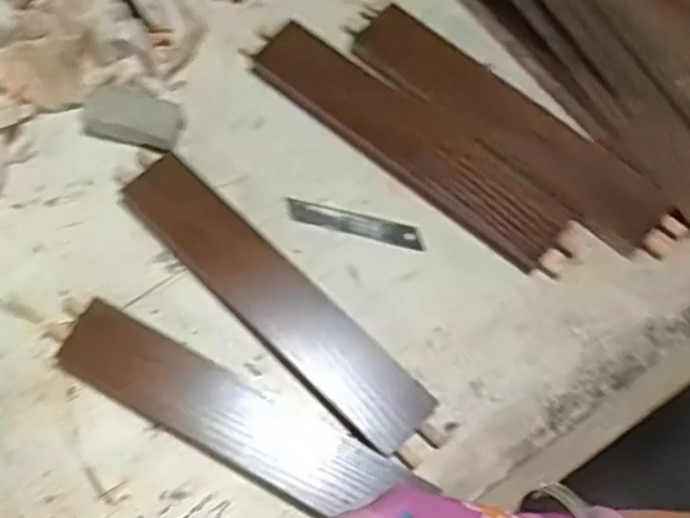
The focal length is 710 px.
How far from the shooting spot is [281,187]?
0.523 metres

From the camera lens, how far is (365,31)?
1.869 ft

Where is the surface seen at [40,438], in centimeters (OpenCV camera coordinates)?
(-19.7, 11.6, 42.8)

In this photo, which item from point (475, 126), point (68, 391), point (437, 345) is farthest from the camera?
point (475, 126)

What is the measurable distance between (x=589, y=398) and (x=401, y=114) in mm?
237

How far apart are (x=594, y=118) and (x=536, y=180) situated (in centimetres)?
7.0

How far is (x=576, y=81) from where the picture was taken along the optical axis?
565mm

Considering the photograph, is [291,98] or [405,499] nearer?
[405,499]

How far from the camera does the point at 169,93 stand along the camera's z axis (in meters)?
0.538

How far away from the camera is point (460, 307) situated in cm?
49.9

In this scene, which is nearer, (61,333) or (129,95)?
(61,333)

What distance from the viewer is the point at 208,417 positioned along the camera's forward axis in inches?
17.64

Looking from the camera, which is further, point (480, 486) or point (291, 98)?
point (291, 98)

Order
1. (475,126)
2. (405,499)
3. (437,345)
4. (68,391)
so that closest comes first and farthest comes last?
1. (405,499)
2. (68,391)
3. (437,345)
4. (475,126)

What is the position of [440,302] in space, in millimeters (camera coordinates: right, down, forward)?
(64, 31, 498)

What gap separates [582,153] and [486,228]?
96 millimetres

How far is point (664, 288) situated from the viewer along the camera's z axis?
21.03 inches

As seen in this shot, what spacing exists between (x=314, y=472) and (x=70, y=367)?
17.3cm

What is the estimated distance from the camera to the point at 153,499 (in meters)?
0.425

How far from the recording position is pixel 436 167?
20.81 inches

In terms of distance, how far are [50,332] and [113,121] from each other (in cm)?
16.3

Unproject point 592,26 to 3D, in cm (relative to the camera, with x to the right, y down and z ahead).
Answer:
(17.0, -16.0, 54.3)

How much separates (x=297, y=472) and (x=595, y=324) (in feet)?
0.762
